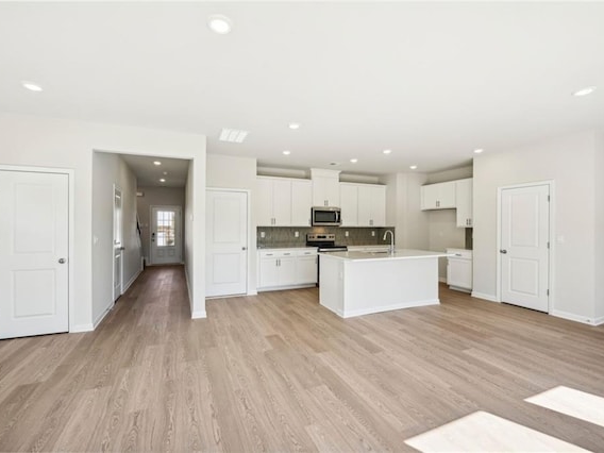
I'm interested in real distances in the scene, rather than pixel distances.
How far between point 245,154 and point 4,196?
131 inches

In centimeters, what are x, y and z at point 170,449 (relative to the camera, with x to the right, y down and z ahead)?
(-80, 135, 165)

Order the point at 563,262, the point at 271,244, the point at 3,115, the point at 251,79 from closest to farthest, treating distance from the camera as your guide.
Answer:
the point at 251,79, the point at 3,115, the point at 563,262, the point at 271,244

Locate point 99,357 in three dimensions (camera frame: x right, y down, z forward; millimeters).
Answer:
(-2071, 1341, 2754)

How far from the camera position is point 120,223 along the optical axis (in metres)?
5.25

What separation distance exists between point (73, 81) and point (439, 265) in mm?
7365

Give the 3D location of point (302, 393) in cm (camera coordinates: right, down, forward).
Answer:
(0, 135, 225)

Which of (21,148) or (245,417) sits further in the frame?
(21,148)

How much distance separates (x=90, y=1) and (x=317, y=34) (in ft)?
4.56

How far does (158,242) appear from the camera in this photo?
31.8 feet

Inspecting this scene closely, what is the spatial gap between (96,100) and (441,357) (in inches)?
177

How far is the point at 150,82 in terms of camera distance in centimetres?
251

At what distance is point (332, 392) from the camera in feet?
7.47

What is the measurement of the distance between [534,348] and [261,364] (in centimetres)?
302

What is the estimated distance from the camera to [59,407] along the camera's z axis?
6.53ft

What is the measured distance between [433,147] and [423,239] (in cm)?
307

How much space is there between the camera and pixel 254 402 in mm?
2130

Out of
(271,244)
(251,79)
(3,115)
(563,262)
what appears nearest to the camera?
(251,79)

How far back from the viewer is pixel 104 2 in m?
1.60

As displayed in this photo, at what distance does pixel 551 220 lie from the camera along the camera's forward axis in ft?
14.6

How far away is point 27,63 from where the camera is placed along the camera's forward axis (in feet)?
7.13

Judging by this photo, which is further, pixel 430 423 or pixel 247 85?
pixel 247 85

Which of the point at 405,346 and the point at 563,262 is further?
the point at 563,262
